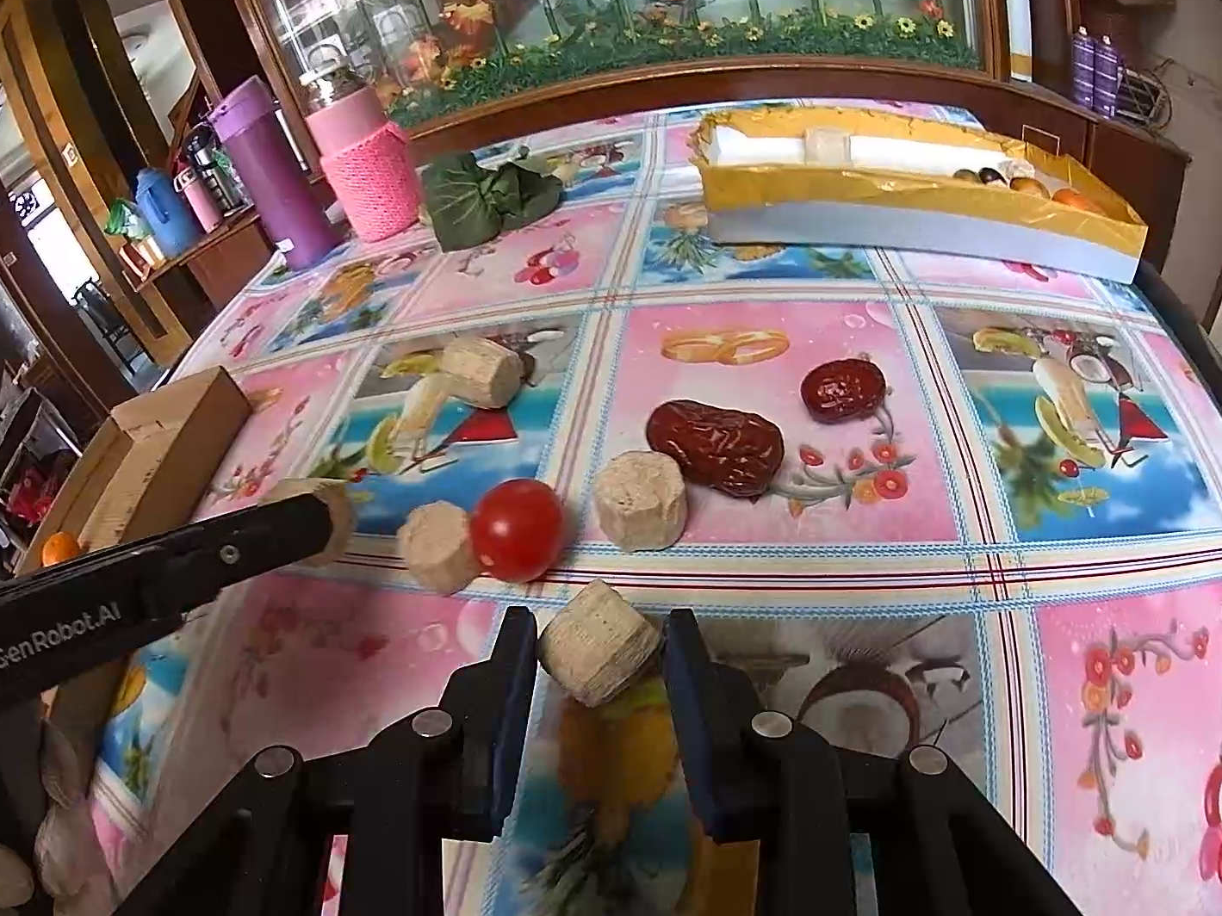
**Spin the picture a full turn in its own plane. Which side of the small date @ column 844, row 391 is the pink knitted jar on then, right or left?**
Left

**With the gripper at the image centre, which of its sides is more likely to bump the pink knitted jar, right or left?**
Left

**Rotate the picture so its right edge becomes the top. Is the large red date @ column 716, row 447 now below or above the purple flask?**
Above

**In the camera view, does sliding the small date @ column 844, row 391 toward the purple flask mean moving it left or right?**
Left

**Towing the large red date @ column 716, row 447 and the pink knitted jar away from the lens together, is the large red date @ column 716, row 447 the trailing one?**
Yes

